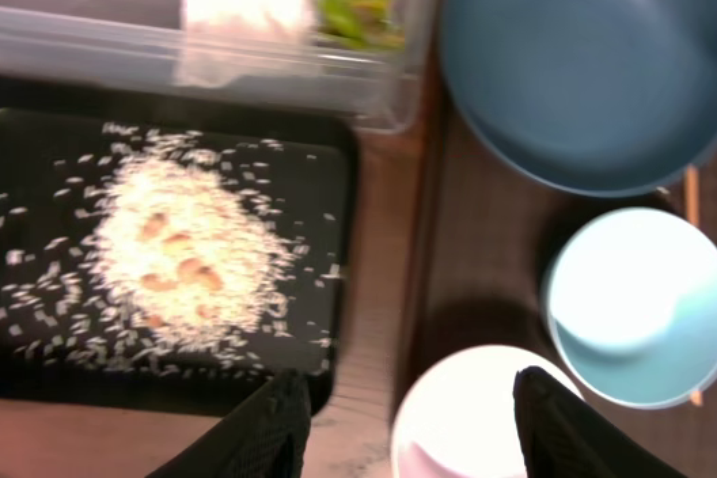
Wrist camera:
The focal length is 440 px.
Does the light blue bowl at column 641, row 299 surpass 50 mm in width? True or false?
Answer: True
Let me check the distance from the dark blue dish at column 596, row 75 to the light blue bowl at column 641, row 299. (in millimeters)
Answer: ~166 mm
